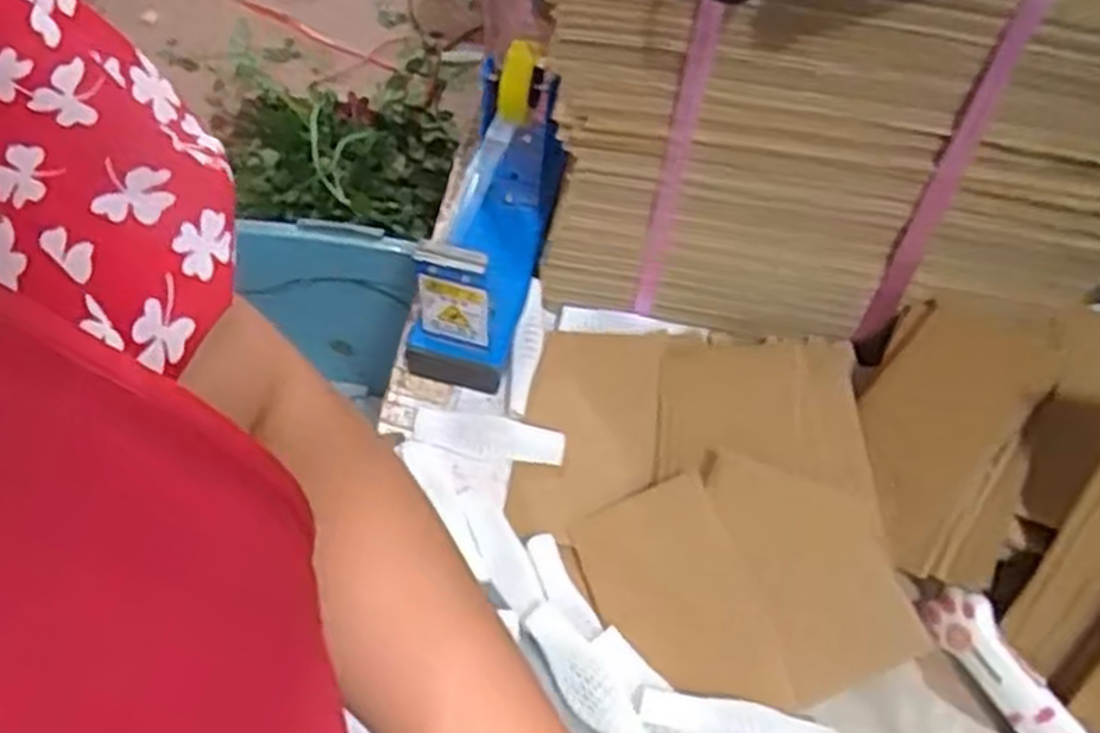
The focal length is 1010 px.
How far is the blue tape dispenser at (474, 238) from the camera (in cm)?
66.9
